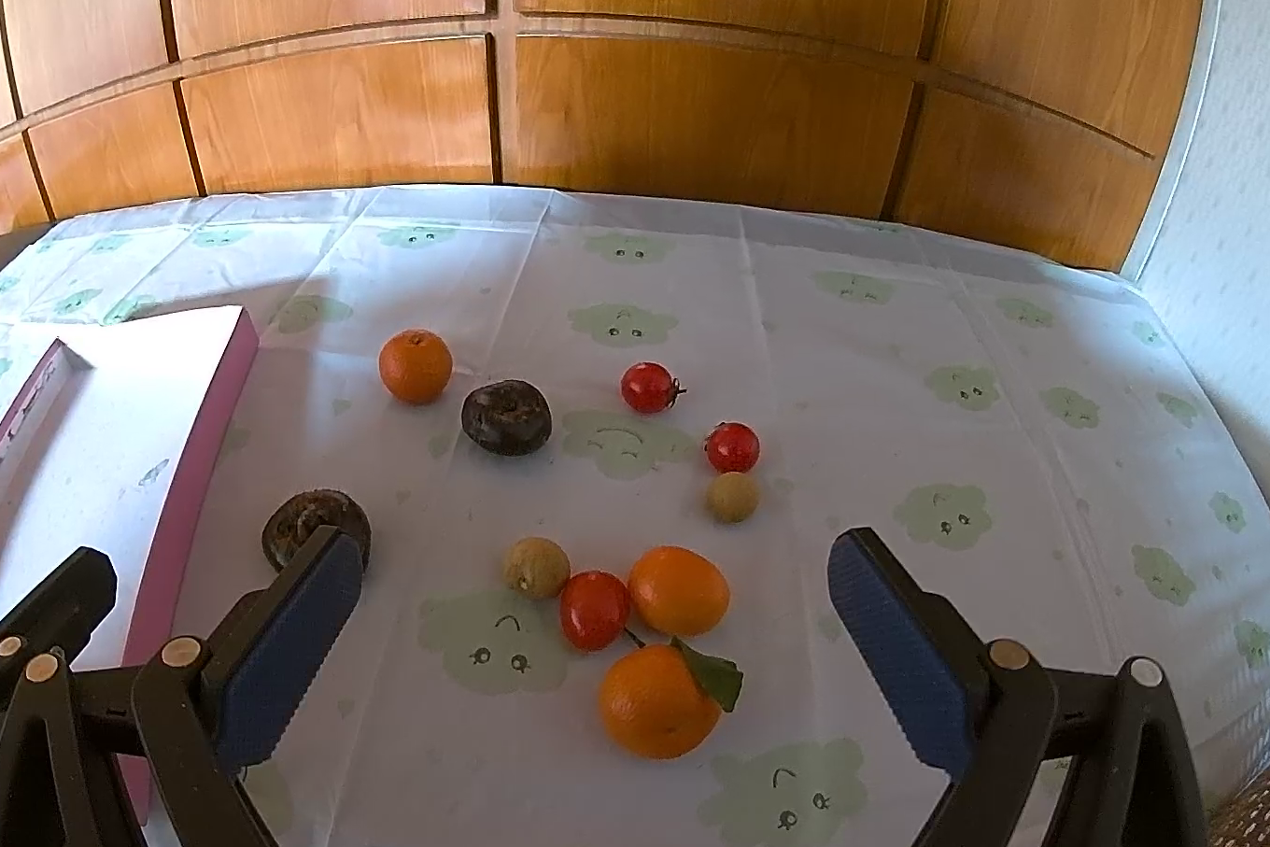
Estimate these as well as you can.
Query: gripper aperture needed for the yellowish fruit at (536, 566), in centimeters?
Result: 2.6 cm.
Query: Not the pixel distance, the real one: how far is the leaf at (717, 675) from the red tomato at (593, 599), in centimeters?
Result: 5.6 cm.
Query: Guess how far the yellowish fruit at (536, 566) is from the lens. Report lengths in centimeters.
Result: 20.9 cm.
